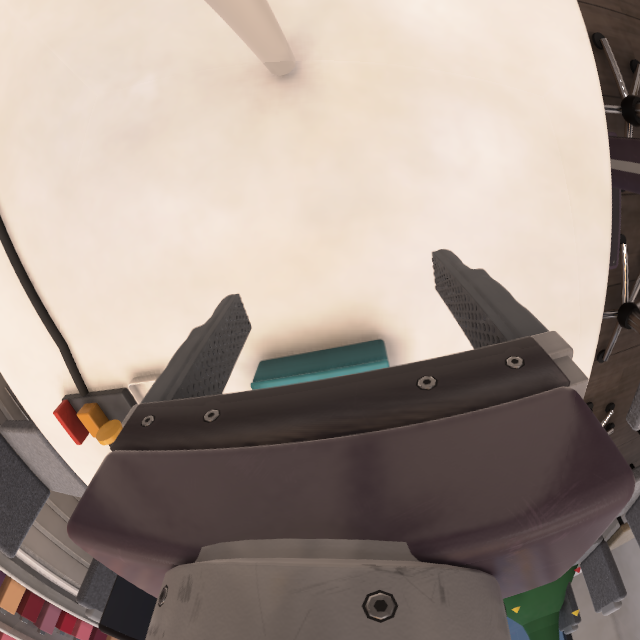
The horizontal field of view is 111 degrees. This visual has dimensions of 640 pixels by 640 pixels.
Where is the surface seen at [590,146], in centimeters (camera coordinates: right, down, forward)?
(27.7, -17.8, 22.5)

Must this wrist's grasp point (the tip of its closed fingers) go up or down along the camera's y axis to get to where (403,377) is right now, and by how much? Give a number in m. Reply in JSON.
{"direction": "down", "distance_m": 0.029}

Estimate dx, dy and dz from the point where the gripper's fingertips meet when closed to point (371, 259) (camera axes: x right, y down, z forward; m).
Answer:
(0.038, -0.040, 0.118)

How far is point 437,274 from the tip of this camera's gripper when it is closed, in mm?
56

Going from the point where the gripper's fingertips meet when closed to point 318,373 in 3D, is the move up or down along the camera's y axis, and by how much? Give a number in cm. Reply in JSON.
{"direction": "down", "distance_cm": 6.7}

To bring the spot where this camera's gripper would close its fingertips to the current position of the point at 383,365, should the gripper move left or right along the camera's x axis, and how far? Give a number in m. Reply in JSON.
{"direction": "right", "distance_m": 0.050}

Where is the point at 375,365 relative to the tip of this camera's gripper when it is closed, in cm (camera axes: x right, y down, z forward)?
(4.2, 5.9, 11.9)

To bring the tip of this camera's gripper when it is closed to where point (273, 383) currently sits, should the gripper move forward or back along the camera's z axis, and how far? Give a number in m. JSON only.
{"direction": "forward", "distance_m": 0.135}

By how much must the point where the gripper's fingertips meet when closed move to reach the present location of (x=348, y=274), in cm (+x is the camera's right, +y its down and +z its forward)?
(1.7, -2.7, 12.7)

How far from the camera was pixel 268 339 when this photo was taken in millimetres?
351

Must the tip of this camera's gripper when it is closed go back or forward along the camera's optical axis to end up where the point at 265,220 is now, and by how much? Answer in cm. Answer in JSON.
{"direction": "forward", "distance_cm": 10.6}

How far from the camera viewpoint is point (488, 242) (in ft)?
0.939

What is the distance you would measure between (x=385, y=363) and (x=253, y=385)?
0.433 feet

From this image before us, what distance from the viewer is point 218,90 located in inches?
9.24

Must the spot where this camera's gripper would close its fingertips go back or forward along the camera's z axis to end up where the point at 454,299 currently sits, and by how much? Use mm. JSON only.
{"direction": "back", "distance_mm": 44}

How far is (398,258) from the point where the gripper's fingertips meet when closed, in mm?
139

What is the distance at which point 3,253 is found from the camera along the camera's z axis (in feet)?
1.032

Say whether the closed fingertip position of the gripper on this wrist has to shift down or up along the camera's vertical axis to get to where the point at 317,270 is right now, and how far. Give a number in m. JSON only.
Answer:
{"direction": "up", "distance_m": 0.031}
